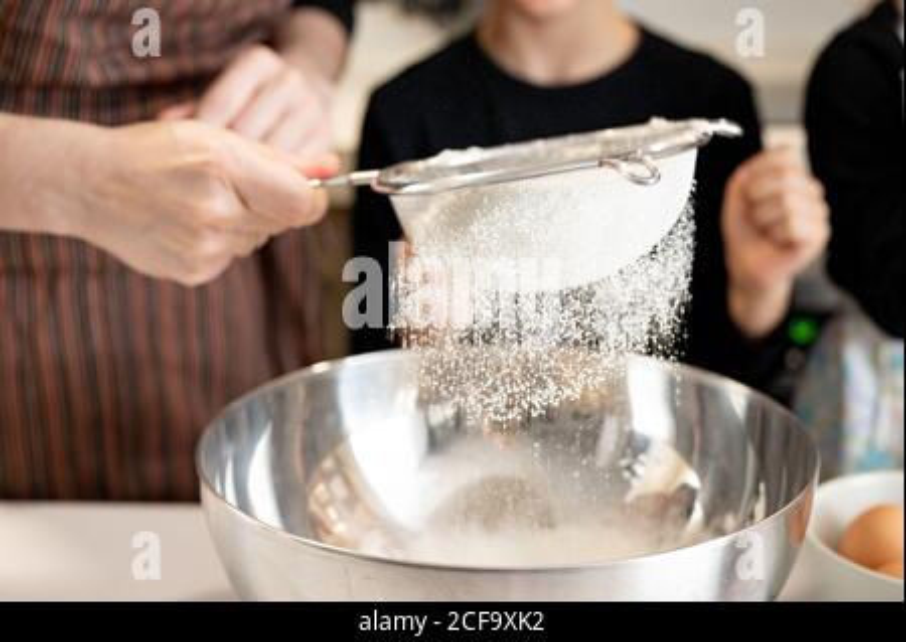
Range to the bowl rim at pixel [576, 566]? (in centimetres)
It's 75.2 centimetres away.
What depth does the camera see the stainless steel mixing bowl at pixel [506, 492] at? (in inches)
It's 36.7 inches away.
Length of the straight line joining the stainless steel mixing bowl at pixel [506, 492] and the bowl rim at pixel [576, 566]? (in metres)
roughly 0.182 metres
